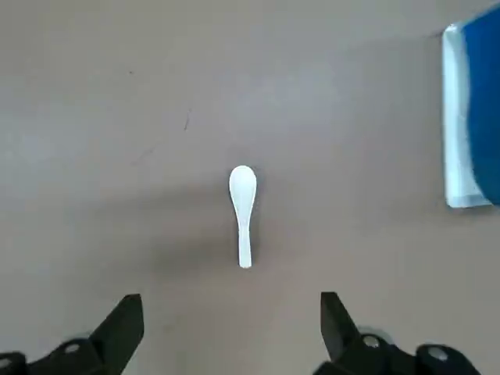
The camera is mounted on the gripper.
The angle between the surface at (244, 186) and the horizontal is 9 deg.
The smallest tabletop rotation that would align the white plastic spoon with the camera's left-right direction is 90 deg.
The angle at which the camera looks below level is 82 deg.
